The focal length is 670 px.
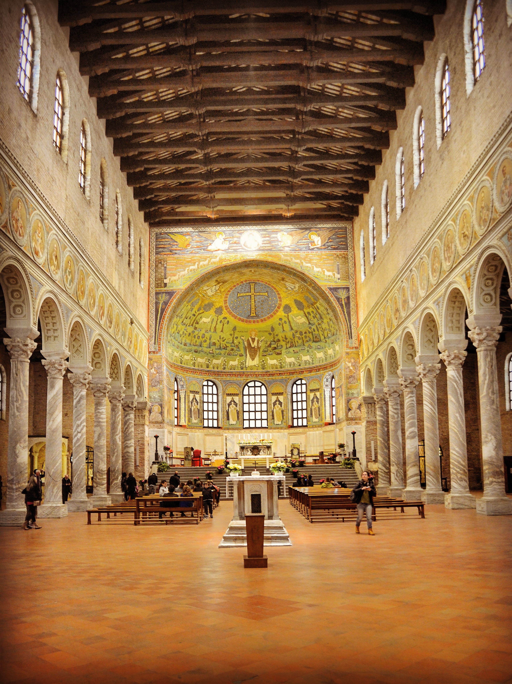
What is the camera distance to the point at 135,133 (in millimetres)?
30672

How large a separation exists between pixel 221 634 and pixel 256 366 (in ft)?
139

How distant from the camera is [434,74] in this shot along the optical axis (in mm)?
22547

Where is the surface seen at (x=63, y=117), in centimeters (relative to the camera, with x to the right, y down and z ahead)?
(-642, -751, 2234)

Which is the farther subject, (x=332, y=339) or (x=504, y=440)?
(x=332, y=339)

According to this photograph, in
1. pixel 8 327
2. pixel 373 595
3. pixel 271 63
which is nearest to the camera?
pixel 373 595

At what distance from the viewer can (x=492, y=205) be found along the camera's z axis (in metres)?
17.1

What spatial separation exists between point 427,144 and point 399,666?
21426 millimetres

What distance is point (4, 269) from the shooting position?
17609 mm

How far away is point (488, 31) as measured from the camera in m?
17.1

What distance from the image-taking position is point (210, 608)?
7.42m

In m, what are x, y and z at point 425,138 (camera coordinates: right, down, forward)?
(6.08, -7.29, 23.92)

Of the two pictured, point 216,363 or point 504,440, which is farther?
point 216,363

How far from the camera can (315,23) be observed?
72.2 feet

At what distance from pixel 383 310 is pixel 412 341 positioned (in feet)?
14.4

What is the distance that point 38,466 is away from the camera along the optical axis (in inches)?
1439

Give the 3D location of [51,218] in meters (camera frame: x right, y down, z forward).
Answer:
(-6.23, -3.77, 20.33)

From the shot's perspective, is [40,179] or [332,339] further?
[332,339]

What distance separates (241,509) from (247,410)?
109 feet

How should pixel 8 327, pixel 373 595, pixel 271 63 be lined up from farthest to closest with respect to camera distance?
pixel 271 63, pixel 8 327, pixel 373 595

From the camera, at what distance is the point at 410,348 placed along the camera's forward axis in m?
28.7

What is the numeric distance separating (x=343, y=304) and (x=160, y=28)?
69.5 ft

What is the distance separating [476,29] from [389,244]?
42.0 feet
